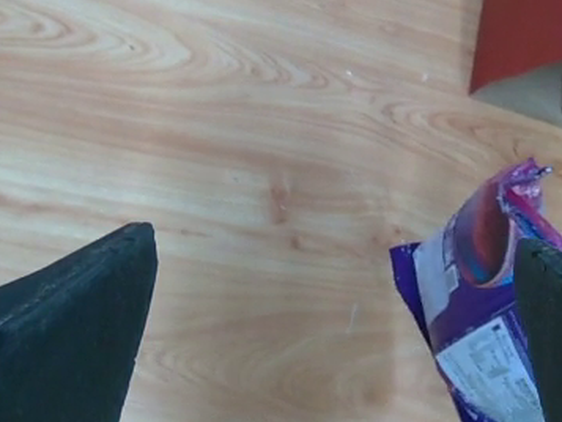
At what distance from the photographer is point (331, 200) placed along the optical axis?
1.465 feet

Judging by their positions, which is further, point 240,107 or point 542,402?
point 240,107

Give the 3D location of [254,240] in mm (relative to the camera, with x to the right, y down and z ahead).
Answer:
(-18, 19, 430)

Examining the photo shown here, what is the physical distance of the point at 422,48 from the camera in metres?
0.49

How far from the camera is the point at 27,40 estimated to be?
42.0 centimetres

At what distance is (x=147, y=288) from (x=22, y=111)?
0.31 metres

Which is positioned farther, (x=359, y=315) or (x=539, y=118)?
(x=539, y=118)

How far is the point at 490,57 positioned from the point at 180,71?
0.795ft

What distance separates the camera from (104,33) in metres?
0.43

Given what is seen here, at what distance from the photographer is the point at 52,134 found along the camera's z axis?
413mm

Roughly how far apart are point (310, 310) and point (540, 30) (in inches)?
10.23

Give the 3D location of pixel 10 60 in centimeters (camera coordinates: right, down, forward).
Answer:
(-17.9, -10.0, 41.6)

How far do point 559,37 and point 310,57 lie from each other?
18.0 cm

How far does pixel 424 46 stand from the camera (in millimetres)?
488

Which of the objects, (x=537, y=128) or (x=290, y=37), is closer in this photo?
(x=290, y=37)

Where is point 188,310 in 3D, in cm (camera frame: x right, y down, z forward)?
(-5.9, 6.4, 41.2)

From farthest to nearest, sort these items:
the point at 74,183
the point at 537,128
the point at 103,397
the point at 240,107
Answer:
the point at 537,128
the point at 240,107
the point at 74,183
the point at 103,397

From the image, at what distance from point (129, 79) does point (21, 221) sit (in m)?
0.12

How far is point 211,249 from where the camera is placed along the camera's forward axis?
42.2cm

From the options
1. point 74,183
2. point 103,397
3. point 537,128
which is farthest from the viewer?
point 537,128

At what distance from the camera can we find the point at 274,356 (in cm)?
41.8

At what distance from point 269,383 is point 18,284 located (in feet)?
1.06

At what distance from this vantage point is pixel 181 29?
0.45 meters
